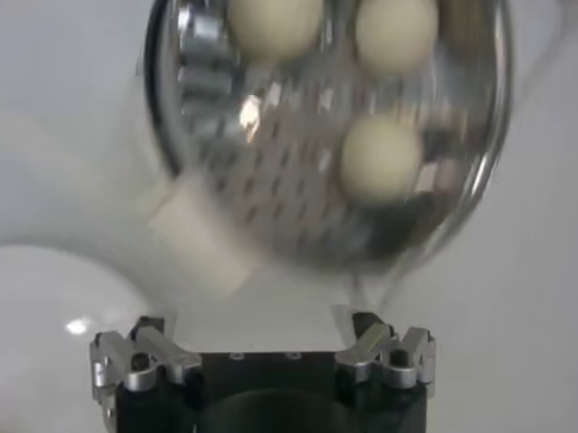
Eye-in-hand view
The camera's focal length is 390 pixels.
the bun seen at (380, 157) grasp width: 0.07 metres.
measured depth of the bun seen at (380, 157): 0.32 metres.
